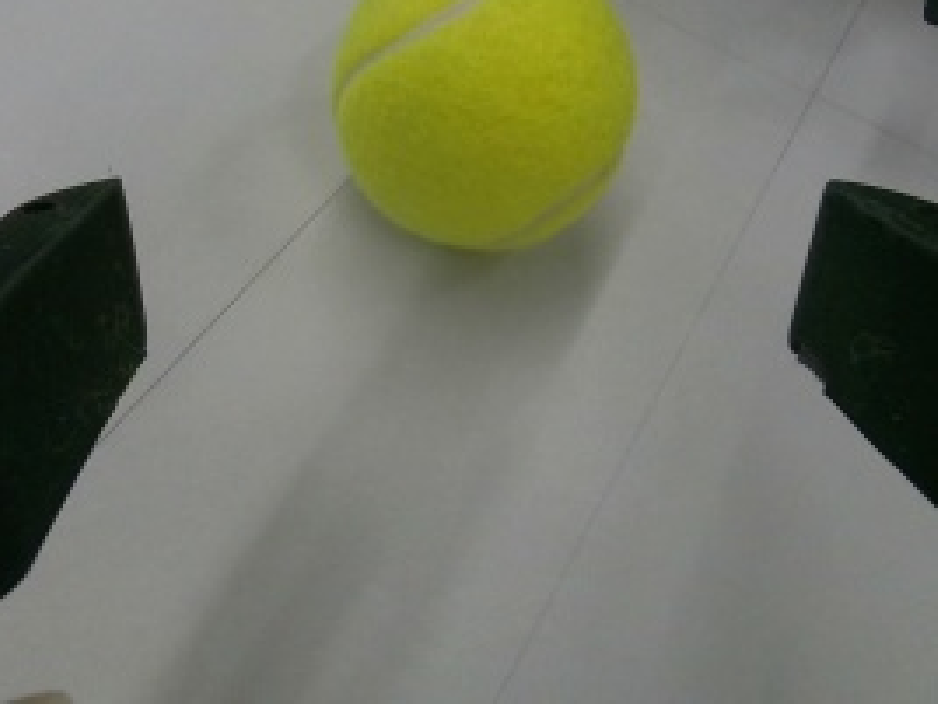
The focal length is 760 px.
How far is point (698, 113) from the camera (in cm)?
22.4
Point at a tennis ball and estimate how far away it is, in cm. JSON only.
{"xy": [484, 71], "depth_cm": 14.1}
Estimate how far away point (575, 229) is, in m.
0.196
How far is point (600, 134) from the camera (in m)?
0.151
